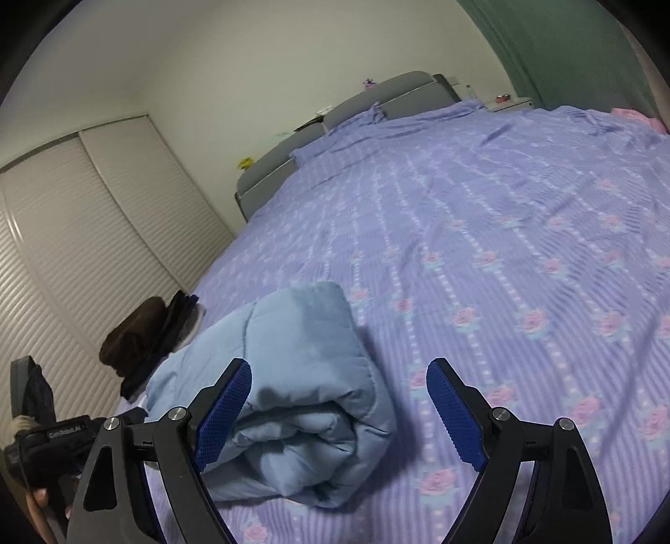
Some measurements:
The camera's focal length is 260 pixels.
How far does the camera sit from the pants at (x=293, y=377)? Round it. It's 0.13 m away.
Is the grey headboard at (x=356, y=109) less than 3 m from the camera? Yes.
